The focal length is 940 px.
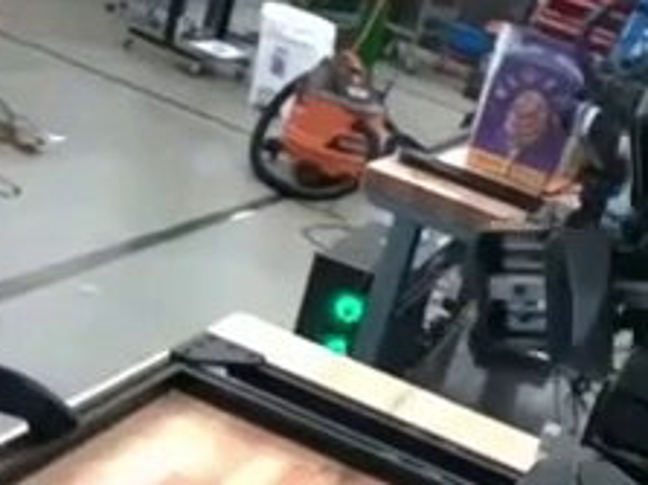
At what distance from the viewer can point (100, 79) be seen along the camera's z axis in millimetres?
5587

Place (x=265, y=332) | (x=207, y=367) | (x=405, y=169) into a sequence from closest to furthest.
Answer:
(x=207, y=367) → (x=265, y=332) → (x=405, y=169)

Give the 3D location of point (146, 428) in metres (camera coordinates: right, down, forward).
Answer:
(-0.131, 0.141, 0.735)

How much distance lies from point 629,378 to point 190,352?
0.375m

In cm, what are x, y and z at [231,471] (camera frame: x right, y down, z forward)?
(-6.7, 17.0, 70.4)

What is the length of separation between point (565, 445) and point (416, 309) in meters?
1.435

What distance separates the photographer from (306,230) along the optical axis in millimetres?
4188

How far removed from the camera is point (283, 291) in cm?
348.3

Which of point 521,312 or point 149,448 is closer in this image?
point 521,312

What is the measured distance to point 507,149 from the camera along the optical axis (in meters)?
2.051

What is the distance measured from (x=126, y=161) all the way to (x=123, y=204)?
0.567 m

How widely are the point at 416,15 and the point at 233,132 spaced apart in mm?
1200

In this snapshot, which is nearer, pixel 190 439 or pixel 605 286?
pixel 605 286

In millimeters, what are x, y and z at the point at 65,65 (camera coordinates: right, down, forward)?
(-1382, -958, 5649)

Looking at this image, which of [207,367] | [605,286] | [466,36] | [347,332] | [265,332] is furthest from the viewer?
[466,36]

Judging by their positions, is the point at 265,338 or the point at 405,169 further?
the point at 405,169

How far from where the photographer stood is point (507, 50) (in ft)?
6.660

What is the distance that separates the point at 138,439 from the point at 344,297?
1.768 metres

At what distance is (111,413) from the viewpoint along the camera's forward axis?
72.1 cm

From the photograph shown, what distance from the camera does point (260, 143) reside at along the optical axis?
480.2cm

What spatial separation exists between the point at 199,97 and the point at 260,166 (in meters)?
1.070

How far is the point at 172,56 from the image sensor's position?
626.2 cm

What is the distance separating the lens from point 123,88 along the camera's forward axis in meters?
5.573
